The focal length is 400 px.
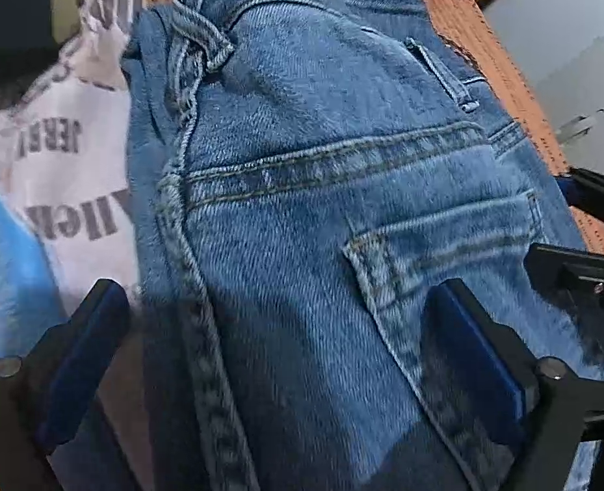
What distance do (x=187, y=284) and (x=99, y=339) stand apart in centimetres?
2.9

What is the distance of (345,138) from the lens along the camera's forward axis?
0.110 meters

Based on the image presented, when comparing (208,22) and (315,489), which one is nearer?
(315,489)

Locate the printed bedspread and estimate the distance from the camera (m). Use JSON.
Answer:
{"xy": [17, 158], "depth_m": 0.128}

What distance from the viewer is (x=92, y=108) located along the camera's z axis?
13.8cm

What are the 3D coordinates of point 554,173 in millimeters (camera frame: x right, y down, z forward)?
(273, -65, 363)

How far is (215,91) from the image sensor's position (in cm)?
12.0

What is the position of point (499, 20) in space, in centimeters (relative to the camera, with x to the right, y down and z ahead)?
(71.5, -74.9, 111.1)

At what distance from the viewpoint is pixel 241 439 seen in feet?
0.323

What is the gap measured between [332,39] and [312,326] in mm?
91

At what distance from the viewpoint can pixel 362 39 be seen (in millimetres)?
125

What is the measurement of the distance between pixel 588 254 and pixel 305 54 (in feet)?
0.474

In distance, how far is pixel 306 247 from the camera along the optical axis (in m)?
0.108

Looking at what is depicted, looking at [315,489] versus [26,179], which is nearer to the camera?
[315,489]

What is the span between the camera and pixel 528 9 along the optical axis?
1000 mm

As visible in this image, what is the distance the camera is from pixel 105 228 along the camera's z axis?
0.414 feet

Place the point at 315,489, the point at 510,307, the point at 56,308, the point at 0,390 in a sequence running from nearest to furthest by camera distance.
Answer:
the point at 0,390 < the point at 315,489 < the point at 56,308 < the point at 510,307

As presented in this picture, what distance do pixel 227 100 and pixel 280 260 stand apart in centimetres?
5.3
